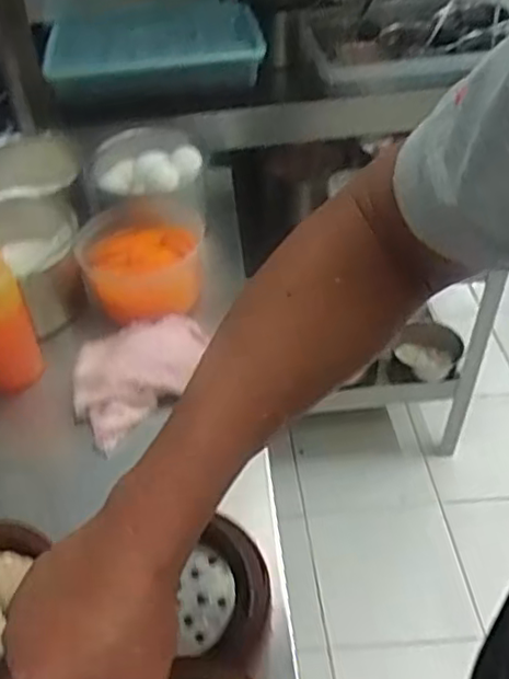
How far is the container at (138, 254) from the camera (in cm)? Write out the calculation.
Opposite edges: (142, 197), (142, 320)
Real span ≈ 14.5 cm
Span in the image = 320 - 197 = 123 px
Focal length ≈ 700 px
Depth = focal length · real span / span in the image = 700 · 14.5 / 123 = 82.5 cm
